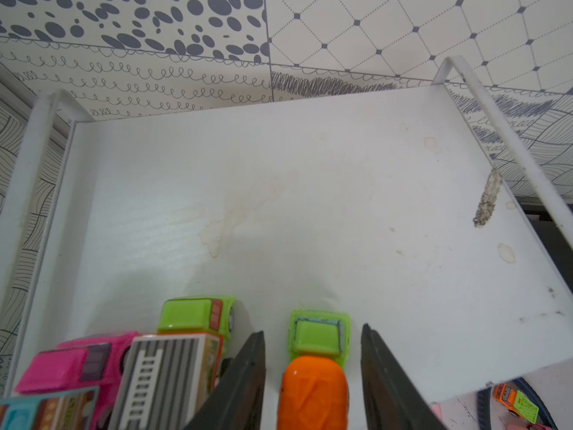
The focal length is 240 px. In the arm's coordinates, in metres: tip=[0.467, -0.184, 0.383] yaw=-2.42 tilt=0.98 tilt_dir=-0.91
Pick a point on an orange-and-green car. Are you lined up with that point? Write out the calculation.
Orange-and-green car: at (315, 386)
Going straight down, the gripper lands at: (313, 345)
Gap right in the image ~ 0.000 m
Gap up in the image ~ -0.012 m
Image right, in the arm's axes = (cos(yaw), sin(yaw)) = (cos(-2.42), sin(-2.42)) = (-0.751, -0.661)
Image up, in the arm's axes = (-sin(yaw), cos(yaw)) = (0.661, -0.751)
Move = gap right * image right + gap up * image up = 0.000 * (-0.751, -0.661) + (-0.012) * (0.661, -0.751) = (-0.008, 0.009) m
Target = tip + move = (0.467, -0.184) + (-0.008, 0.009) = (0.459, -0.175) m
Distance to move = sqrt((-0.008)**2 + 0.009**2) = 0.012 m
Lined up (within 0.02 m)? 0.012 < 0.02, so yes
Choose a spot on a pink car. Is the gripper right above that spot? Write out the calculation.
Pink car: at (75, 361)
Going straight down, the gripper lands at: (313, 345)
Gap right in the image ~ -0.089 m
Gap up in the image ~ -0.004 m
Image right, in the arm's axes = (cos(yaw), sin(yaw)) = (cos(-2.42), sin(-2.42)) = (-0.751, -0.661)
Image up, in the arm's axes = (-sin(yaw), cos(yaw)) = (0.661, -0.751)
Move = gap right * image right + gap up * image up = -0.089 * (-0.751, -0.661) + (-0.004) * (0.661, -0.751) = (0.064, 0.062) m
Target = tip + move = (0.467, -0.184) + (0.064, 0.062) = (0.531, -0.122) m
Distance to move = sqrt(0.064**2 + 0.062**2) = 0.089 m
Lined up (within 0.02 m)? 0.089 >= 0.02, so no
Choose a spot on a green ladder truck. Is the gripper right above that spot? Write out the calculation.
Green ladder truck: at (194, 316)
Going straight down, the gripper lands at: (313, 345)
Gap right in the image ~ -0.048 m
Gap up in the image ~ 0.010 m
Image right, in the arm's axes = (cos(yaw), sin(yaw)) = (cos(-2.42), sin(-2.42)) = (-0.751, -0.661)
Image up, in the arm's axes = (-sin(yaw), cos(yaw)) = (0.661, -0.751)
Move = gap right * image right + gap up * image up = -0.048 * (-0.751, -0.661) + 0.010 * (0.661, -0.751) = (0.043, 0.024) m
Target = tip + move = (0.467, -0.184) + (0.043, 0.024) = (0.510, -0.160) m
Distance to move = sqrt(0.043**2 + 0.024**2) = 0.049 m
Lined up (within 0.02 m)? 0.049 >= 0.02, so no
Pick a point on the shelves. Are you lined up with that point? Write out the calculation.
Shelves: at (309, 186)
Going straight down, the gripper lands at: (313, 345)
Gap right in the image ~ 0.000 m
Gap up in the image ~ 0.088 m
Image right, in the arm's axes = (cos(yaw), sin(yaw)) = (cos(-2.42), sin(-2.42)) = (-0.751, -0.661)
Image up, in the arm's axes = (-sin(yaw), cos(yaw)) = (0.661, -0.751)
Move = gap right * image right + gap up * image up = 0.000 * (-0.751, -0.661) + 0.088 * (0.661, -0.751) = (0.058, -0.066) m
Target = tip + move = (0.467, -0.184) + (0.058, -0.066) = (0.525, -0.250) m
Distance to move = sqrt(0.058**2 + (-0.066)**2) = 0.088 m
Lined up (within 0.02 m)? 0.088 >= 0.02, so no
